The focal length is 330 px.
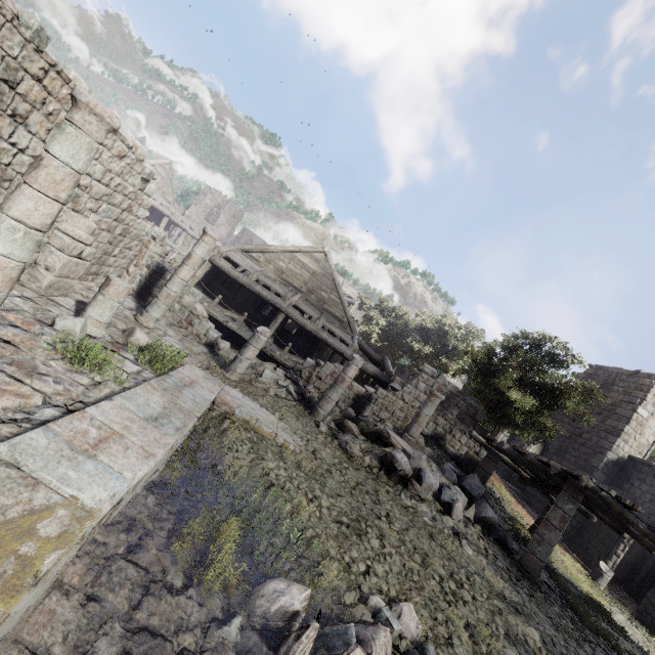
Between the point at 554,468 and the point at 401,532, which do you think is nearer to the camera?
the point at 401,532

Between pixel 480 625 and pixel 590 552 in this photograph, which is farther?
pixel 590 552

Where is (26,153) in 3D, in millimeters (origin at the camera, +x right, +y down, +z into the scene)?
(-6180, -3578, 6715)

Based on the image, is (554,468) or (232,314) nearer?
(554,468)

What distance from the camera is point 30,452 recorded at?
135 inches

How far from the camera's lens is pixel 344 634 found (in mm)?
4285

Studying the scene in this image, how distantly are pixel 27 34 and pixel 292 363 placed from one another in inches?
535

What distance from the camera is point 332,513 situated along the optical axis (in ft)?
23.7

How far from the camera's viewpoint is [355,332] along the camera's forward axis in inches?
762

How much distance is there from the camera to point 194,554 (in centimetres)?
432

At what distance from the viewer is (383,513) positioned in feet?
26.8

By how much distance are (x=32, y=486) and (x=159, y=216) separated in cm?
3494

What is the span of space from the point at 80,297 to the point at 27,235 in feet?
20.6

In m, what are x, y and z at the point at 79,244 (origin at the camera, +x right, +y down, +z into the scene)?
(-6.36, -2.14, 8.39)

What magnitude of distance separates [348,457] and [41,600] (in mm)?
8124

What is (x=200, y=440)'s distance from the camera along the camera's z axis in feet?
23.2

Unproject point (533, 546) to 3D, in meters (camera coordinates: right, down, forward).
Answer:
(6.06, 6.42, 9.62)

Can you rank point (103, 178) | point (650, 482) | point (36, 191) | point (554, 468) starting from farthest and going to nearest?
point (650, 482)
point (554, 468)
point (103, 178)
point (36, 191)

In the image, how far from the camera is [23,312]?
6855 millimetres

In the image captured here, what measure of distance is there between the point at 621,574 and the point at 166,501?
2357cm

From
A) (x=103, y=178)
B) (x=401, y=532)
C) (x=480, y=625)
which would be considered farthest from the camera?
(x=103, y=178)

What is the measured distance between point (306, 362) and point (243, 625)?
11261 mm

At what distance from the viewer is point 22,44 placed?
5586mm
